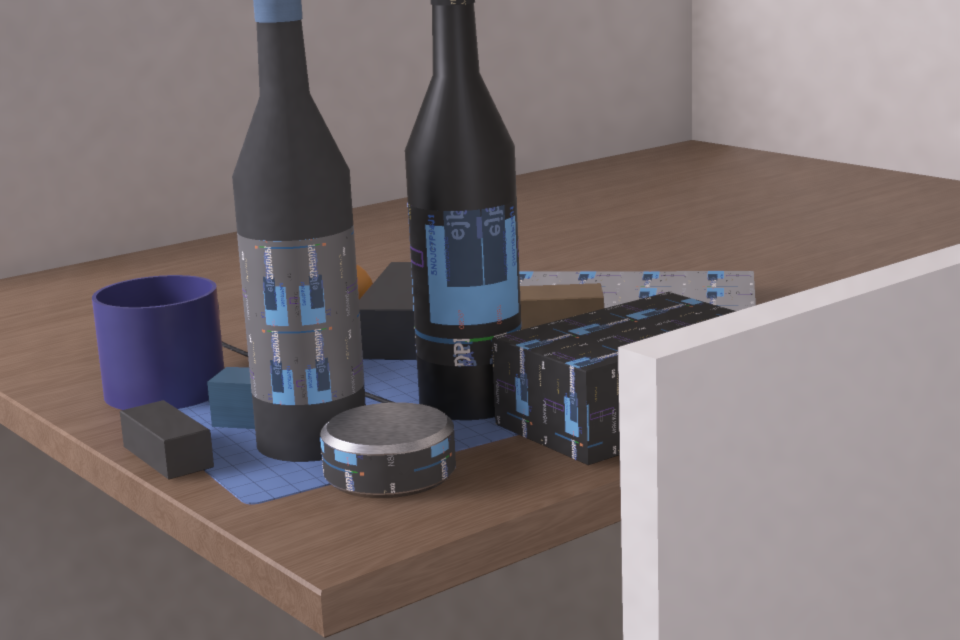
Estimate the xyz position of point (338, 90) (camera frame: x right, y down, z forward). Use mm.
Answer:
(-159, -258, 1708)

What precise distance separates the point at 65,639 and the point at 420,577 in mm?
893

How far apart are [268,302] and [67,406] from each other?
0.245 meters

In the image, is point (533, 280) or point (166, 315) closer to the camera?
point (166, 315)

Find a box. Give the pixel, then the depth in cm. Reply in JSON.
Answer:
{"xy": [167, 439], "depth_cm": 97.6}

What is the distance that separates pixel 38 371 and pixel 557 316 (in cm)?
41.8

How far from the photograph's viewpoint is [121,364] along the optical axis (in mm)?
1104

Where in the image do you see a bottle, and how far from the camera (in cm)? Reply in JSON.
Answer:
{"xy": [461, 224], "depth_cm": 102.4}

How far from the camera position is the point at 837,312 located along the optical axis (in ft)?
2.026

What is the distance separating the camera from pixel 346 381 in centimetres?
100.1

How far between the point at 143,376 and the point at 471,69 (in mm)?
328

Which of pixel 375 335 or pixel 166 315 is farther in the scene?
pixel 375 335

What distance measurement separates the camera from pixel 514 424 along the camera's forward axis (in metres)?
1.034

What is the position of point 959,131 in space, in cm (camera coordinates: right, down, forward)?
(55.0, -21.6, 174.2)

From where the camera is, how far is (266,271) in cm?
96.9

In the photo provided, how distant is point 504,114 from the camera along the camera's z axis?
1865mm

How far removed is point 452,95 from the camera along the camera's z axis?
1.016 meters

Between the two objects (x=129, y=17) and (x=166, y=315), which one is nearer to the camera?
(x=166, y=315)

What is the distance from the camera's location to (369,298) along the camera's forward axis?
1222 millimetres
